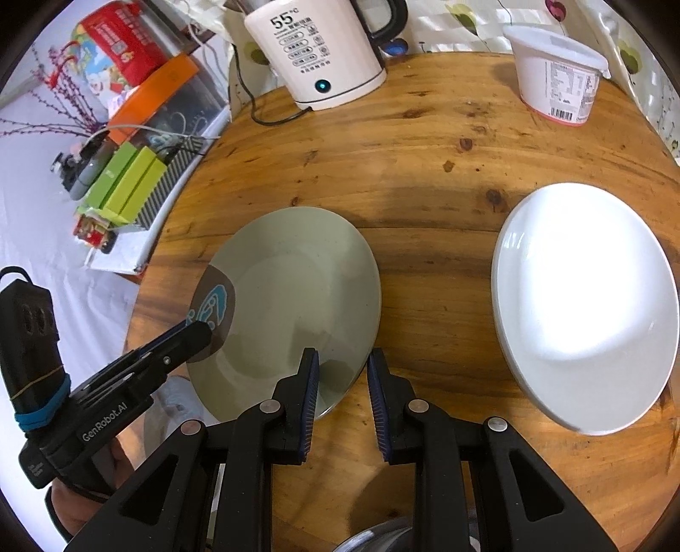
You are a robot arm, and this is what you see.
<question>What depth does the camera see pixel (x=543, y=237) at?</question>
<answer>Maybe 8.4 centimeters.</answer>
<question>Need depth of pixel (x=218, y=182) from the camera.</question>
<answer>I'd estimate 32.2 centimeters.</answer>
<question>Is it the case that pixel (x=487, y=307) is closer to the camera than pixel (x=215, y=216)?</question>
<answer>yes</answer>
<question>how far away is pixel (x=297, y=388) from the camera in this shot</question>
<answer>That's 9.1 centimeters.</answer>
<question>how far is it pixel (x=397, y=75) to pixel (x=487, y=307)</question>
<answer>Roughly 34.7 centimeters in a straight line.</answer>
